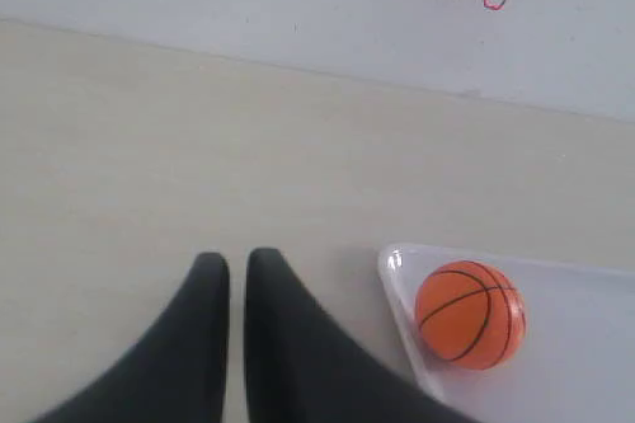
Prompt: What is the projected distance from the fingertips to the ball at (x=469, y=314) along the approach direction? Reply in plain English.
Response: To be level with the ball at (x=469, y=314), the gripper must still advance 194 millimetres.

Prompt: Which way must you shift to be aligned with the ball at (x=469, y=314): left or right? Reply in plain English.
Response: Aligning the TCP with the ball at (x=469, y=314) requires a shift to the right.

